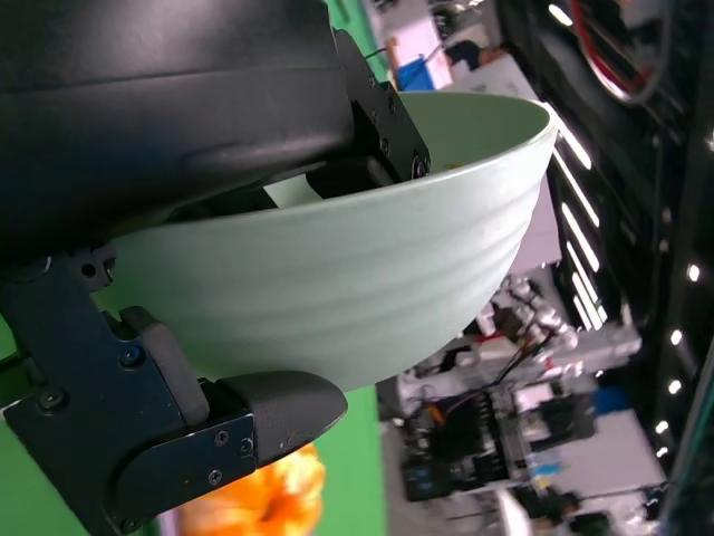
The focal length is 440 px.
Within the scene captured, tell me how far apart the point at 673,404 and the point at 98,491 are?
5.95m

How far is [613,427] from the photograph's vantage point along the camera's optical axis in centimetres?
450.8

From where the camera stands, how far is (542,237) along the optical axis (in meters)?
4.16

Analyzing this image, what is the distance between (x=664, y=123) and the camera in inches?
156.81

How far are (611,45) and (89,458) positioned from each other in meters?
5.36

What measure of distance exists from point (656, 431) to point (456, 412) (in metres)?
2.89

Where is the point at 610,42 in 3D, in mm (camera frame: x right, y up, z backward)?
(2426, 2230, -4265)

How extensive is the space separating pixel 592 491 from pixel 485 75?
4368 mm

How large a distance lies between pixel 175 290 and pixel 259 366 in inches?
1.00

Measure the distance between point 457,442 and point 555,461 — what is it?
0.71 metres

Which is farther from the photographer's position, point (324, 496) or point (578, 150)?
point (578, 150)

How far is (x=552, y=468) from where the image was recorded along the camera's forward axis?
3033mm

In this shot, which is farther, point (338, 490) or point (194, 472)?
point (338, 490)

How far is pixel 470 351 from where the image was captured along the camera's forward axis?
9.584 feet

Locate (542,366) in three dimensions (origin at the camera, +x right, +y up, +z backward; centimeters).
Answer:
(107.9, -59.1, -264.7)

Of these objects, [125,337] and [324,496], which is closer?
[125,337]

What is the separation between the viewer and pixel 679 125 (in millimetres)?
3800

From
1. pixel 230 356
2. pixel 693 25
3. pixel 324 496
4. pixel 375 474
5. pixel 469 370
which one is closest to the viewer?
pixel 230 356

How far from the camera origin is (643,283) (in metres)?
5.01

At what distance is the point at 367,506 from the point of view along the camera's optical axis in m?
0.61

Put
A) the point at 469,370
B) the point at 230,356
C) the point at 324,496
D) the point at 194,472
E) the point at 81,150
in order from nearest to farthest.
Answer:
the point at 81,150 → the point at 194,472 → the point at 230,356 → the point at 324,496 → the point at 469,370

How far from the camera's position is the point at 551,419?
10.327 ft

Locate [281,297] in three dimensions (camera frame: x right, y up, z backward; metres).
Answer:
(-0.016, -0.005, -0.082)
